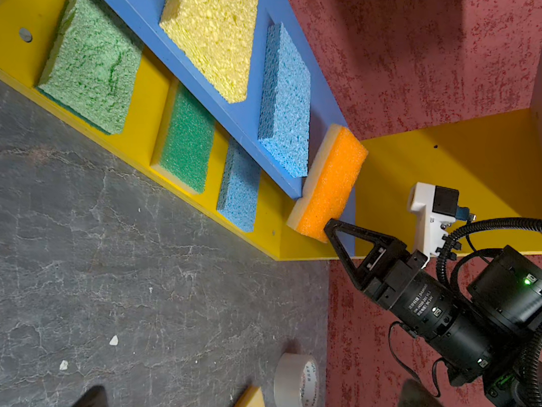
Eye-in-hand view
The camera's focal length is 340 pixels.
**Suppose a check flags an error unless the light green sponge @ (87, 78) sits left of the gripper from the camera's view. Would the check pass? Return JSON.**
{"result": "yes"}

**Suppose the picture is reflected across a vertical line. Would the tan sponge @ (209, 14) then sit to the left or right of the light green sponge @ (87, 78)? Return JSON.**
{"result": "left"}

